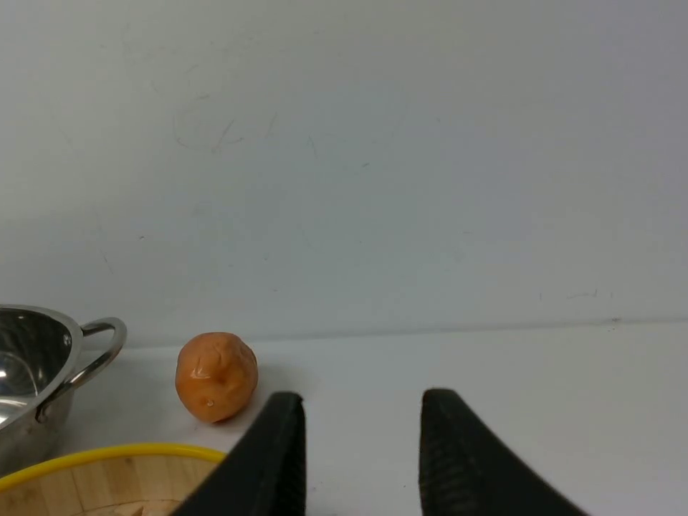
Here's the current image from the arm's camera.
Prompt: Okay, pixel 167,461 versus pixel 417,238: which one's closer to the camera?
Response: pixel 167,461

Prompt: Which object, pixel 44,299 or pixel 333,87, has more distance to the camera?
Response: pixel 44,299

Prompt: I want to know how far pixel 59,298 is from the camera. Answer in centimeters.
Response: around 62.7 cm

